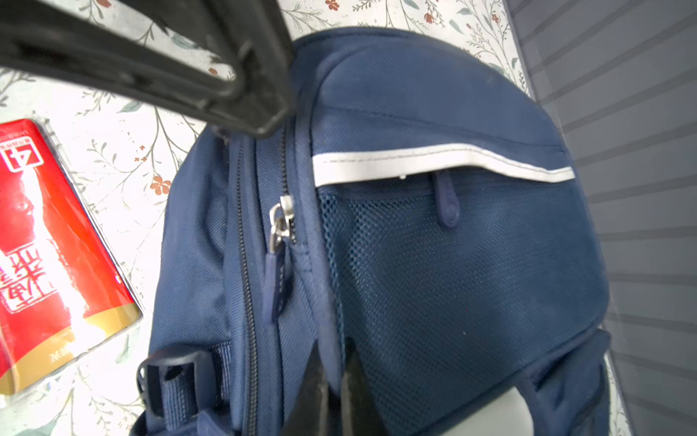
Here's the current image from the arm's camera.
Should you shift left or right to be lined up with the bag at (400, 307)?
right

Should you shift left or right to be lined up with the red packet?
left

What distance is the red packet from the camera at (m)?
0.172 m

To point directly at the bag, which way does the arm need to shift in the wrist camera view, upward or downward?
up

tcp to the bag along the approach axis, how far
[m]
0.010 m

